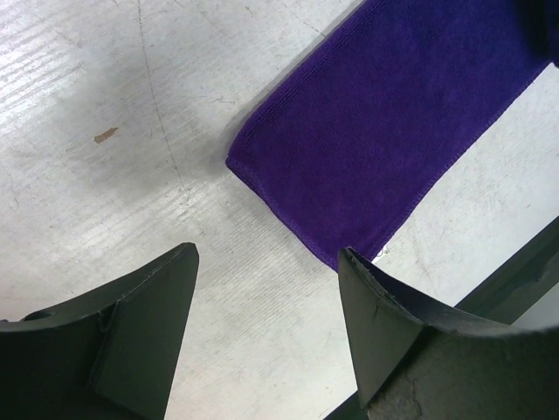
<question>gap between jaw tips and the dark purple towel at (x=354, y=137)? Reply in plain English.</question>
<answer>The dark purple towel at (x=354, y=137) sits 11.8 cm from the gripper's fingertips.</answer>
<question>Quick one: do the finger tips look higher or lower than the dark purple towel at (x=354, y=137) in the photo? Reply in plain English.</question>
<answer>The finger tips are lower in the photo.</answer>
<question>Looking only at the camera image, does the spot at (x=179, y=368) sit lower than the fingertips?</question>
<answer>Yes.</answer>
